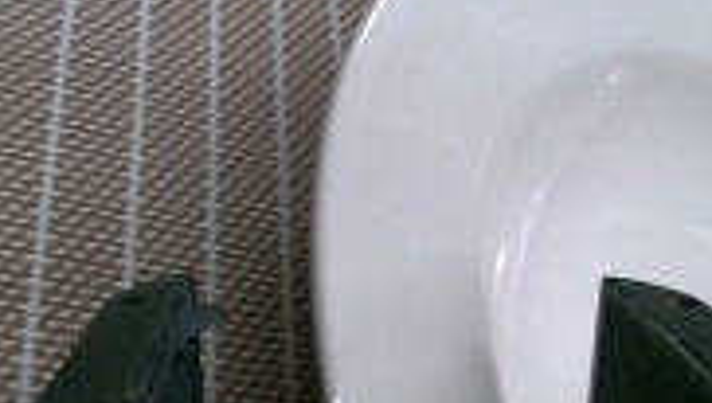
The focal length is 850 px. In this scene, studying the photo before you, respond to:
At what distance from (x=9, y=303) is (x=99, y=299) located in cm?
1.2

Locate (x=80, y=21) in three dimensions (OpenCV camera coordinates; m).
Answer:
(-0.046, -0.030, 0.144)

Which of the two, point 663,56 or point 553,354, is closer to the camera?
point 553,354

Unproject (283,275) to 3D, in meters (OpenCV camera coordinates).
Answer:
(-0.012, 0.012, 0.137)

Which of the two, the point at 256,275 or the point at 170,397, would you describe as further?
the point at 256,275

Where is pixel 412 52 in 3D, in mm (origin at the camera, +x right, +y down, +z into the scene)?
(8, -21, 126)

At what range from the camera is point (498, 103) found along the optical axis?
0.449 feet

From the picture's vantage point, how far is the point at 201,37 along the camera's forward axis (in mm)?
155

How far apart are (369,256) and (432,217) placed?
0.050 ft

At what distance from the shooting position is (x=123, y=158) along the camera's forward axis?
134 mm

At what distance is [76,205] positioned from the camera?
126 millimetres

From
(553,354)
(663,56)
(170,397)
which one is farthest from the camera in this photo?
(663,56)

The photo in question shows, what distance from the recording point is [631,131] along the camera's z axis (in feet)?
0.57

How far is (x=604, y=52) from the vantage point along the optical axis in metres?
0.16

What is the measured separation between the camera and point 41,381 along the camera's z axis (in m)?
0.11

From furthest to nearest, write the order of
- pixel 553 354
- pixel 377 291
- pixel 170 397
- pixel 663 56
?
pixel 663 56 → pixel 553 354 → pixel 377 291 → pixel 170 397

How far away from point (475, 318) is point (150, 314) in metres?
0.04

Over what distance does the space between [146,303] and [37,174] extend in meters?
0.05

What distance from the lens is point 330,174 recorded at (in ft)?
0.34

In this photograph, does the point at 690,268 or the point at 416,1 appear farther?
the point at 690,268

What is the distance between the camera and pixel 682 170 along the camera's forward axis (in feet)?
0.60

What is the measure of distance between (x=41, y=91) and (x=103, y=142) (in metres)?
0.01
